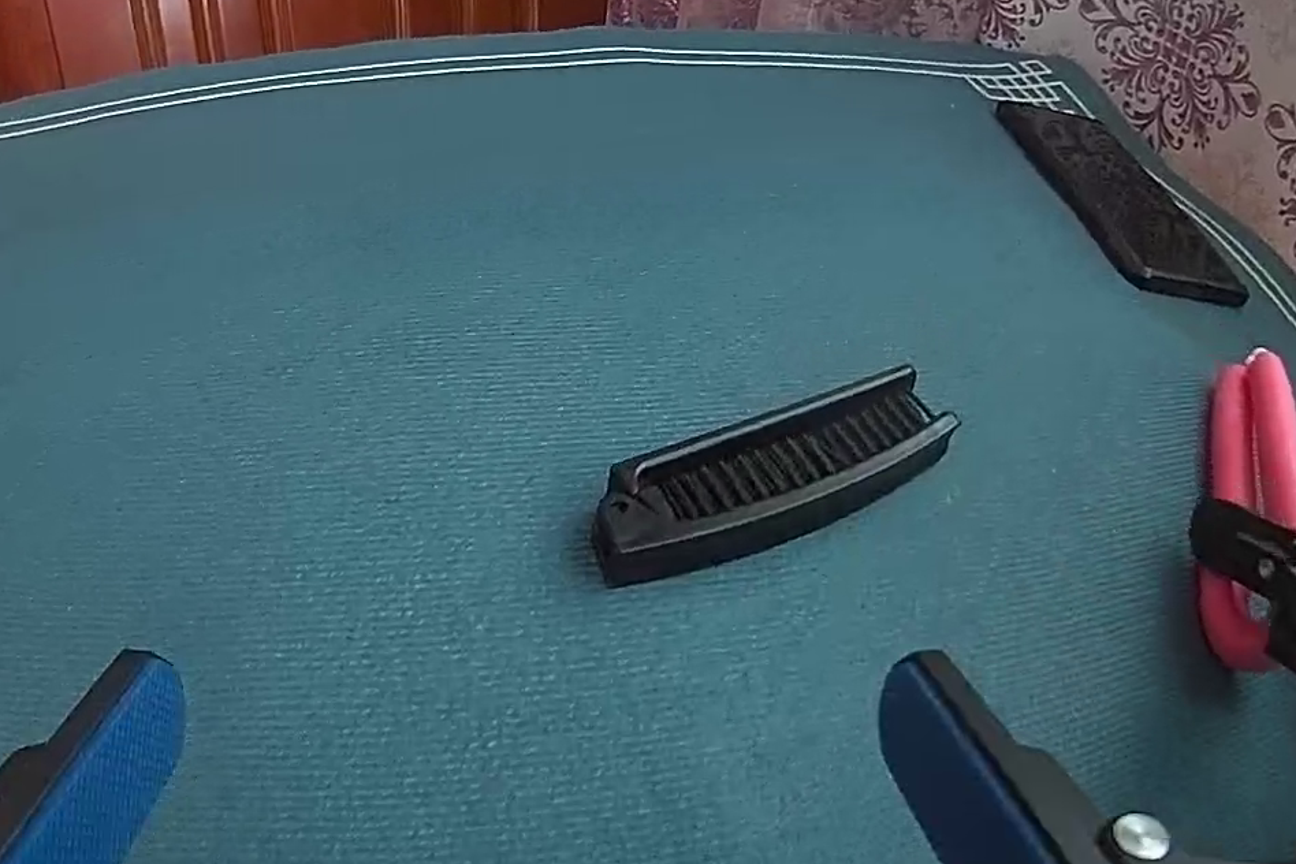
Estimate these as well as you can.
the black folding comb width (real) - 1.2 in.
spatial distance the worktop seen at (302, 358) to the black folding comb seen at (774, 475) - 5.2 in.
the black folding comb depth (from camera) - 7.5 in.
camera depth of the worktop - 9.2 in.
